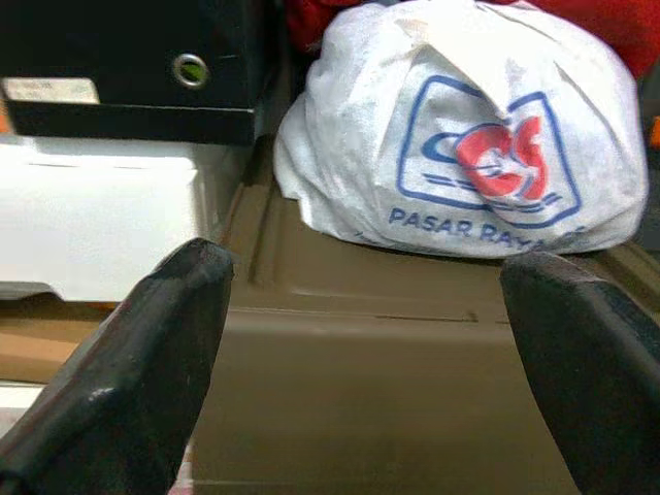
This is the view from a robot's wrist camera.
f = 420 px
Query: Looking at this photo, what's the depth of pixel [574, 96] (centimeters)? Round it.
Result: 34 centimetres
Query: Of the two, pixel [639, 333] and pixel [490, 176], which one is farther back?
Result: Pixel [490, 176]
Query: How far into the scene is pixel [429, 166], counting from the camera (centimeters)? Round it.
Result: 34 centimetres
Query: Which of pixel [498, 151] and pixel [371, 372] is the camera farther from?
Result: Pixel [498, 151]
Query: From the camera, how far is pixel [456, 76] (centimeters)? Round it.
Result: 32 centimetres
